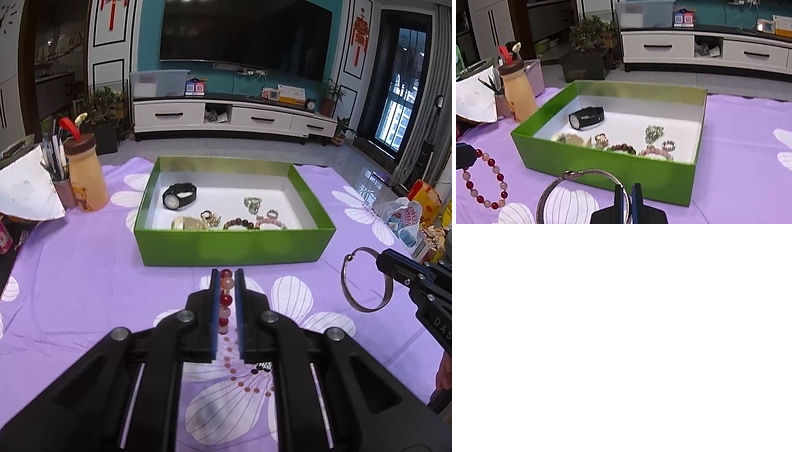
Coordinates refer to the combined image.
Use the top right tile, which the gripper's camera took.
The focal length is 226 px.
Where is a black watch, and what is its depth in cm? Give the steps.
Pixel: (587, 117)
Edge pixels: (569, 123), (604, 111)
Size in the image = sqrt((604 - 569)^2 + (123 - 111)^2) = 37 px
Actual size: about 7.8 cm
Distance from the camera = focal length * actual size / size in the image = 226 * 7.8 / 37 = 47.6 cm
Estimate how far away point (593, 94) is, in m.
0.477
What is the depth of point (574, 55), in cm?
184.8
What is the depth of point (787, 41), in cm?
143.5
